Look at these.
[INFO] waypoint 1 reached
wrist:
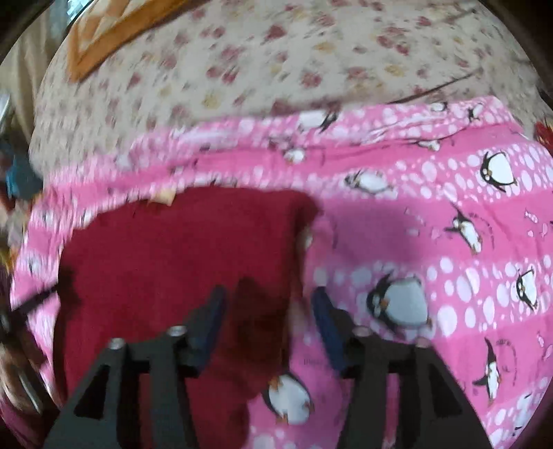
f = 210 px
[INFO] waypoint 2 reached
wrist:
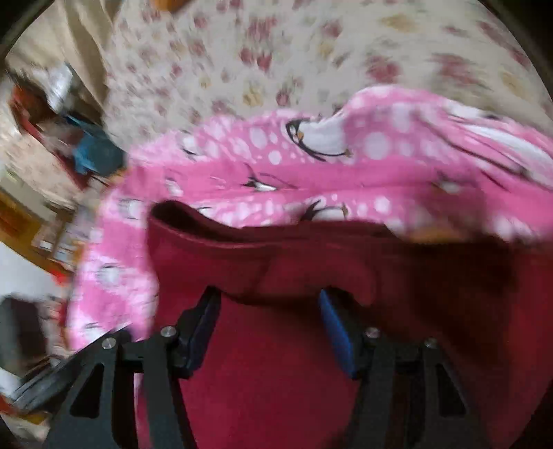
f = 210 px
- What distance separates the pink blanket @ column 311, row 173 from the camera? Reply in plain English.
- From the lens, the pink blanket @ column 311, row 173 is about 179mm away.
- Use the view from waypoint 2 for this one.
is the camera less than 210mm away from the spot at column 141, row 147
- no
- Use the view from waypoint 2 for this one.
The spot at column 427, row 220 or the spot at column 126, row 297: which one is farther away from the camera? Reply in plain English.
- In terms of distance to the camera, between the spot at column 427, row 220 and the spot at column 126, row 297 the larger belongs to the spot at column 126, row 297.
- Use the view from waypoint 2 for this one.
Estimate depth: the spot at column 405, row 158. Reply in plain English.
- The distance from the camera to the spot at column 405, row 158 is 121mm.
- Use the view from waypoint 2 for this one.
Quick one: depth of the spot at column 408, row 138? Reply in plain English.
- The z-distance from the camera to the spot at column 408, row 138 is 109mm.
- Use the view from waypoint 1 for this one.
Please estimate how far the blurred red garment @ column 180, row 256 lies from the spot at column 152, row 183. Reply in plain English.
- Straight-line distance, the blurred red garment @ column 180, row 256 to the spot at column 152, row 183: 207mm.
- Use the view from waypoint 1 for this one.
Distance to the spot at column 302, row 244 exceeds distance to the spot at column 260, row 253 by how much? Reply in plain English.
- Taking the spot at column 260, row 253 as the reference, the spot at column 302, row 244 is farther away by 31mm.
